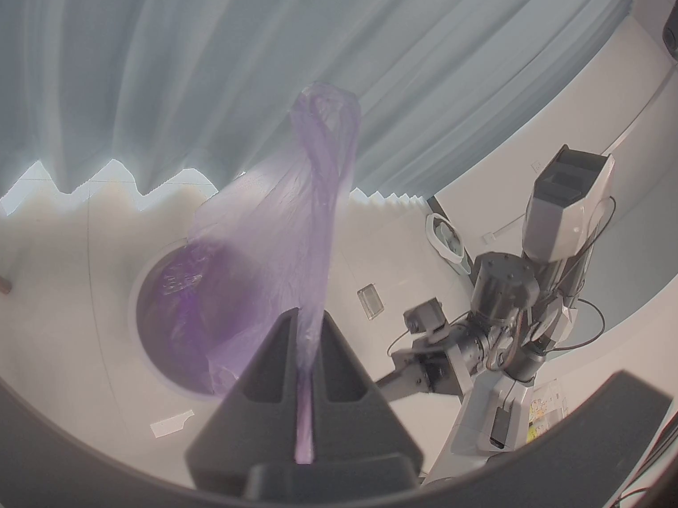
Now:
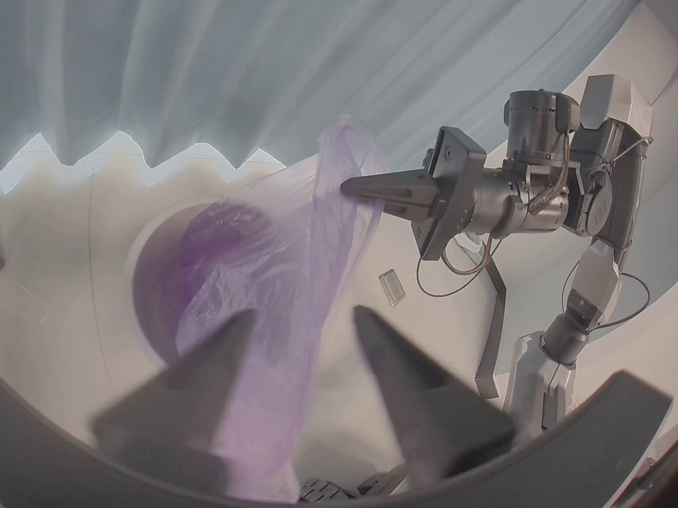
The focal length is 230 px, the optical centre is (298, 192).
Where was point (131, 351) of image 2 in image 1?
[130, 361]
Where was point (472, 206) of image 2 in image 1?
moved
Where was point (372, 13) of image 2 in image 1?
[349, 50]
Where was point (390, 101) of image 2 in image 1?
[368, 127]
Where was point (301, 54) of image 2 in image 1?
[279, 94]
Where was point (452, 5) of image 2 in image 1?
[427, 39]
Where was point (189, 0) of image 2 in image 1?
[173, 52]
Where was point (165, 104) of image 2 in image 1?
[155, 140]
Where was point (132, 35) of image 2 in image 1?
[123, 80]
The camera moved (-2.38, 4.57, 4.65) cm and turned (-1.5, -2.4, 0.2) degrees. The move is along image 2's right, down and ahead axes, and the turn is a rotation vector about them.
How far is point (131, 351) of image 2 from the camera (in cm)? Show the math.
In image 1: (130, 361)
Lens distortion: too large to triangulate
Estimated depth: about 26.4 cm
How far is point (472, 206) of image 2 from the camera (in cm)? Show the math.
In image 1: it moved, so can't triangulate
Estimated depth: about 15.9 cm
